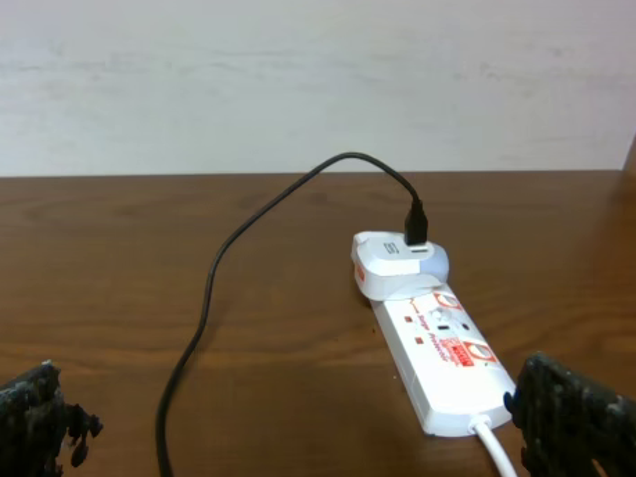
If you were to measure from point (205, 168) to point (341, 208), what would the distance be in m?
0.204

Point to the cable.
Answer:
(209, 293)

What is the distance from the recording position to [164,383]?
11.90 inches

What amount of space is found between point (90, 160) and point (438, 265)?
469 millimetres

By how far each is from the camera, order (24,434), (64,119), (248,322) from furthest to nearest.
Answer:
1. (64,119)
2. (248,322)
3. (24,434)

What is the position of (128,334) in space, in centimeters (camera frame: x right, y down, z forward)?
(-14.9, 7.5, 33.9)

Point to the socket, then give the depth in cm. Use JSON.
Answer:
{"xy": [438, 350], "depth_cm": 31.3}

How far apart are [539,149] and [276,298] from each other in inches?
19.26

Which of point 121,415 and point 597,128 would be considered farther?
point 597,128

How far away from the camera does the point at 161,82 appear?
1.783 feet

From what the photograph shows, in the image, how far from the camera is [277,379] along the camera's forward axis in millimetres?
313

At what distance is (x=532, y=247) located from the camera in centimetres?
49.1

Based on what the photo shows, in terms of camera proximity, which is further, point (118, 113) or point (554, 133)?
point (554, 133)

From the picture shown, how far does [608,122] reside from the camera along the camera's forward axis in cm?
67.0

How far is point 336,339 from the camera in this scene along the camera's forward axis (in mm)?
352

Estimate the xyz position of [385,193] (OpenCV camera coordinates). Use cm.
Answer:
(8.5, -5.8, 58.6)

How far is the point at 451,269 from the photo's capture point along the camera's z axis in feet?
1.464

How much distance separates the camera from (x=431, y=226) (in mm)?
517

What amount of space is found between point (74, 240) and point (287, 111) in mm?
306
